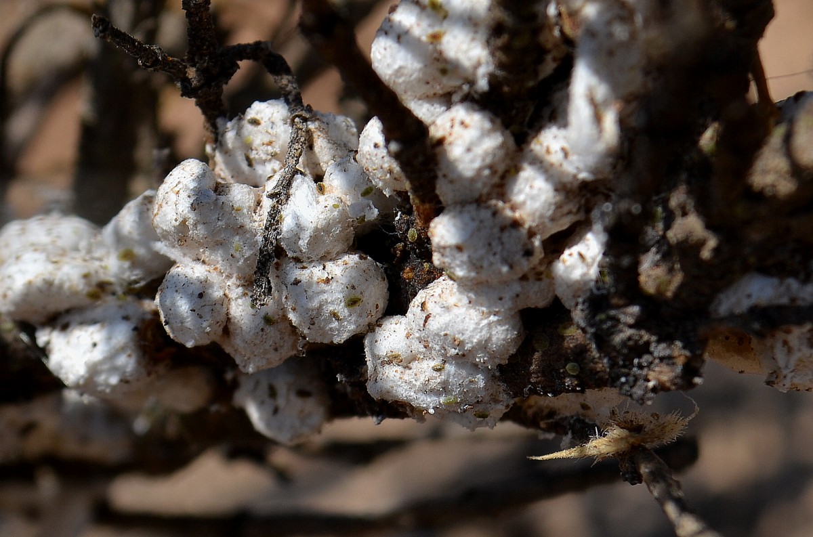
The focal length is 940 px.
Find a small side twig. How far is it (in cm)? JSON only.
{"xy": [276, 210], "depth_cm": 4.6}
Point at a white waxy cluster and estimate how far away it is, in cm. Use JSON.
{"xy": [446, 354], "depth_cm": 4.4}
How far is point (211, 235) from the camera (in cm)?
4.6
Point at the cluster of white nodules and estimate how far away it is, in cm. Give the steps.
Pixel: (236, 232)
Endpoints: (240, 366), (284, 105)
Size in the image = sqrt((284 - 240)^2 + (366 - 105)^2) = 265 px
Real size: about 1.3 cm
Distance from the camera = focal length * real size / size in the image = 940 * 1.3 / 265 = 4.6 cm
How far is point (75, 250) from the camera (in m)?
0.055
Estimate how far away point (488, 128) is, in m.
0.039
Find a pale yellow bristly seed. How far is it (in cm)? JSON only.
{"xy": [627, 435], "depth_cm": 4.5}
